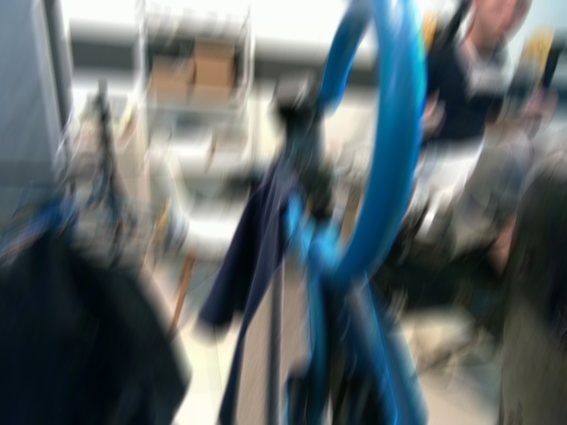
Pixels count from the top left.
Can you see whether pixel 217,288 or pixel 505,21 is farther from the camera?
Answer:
Pixel 505,21 is deeper.
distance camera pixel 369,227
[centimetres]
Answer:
It's 6.0 centimetres away.
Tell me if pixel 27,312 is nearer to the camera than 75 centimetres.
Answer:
Yes.
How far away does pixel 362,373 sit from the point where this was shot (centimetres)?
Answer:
Looks like 6.2 centimetres.
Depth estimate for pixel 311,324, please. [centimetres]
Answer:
The camera is 7.4 centimetres from pixel 311,324.
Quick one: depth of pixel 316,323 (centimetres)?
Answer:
I'd say 7.5 centimetres.
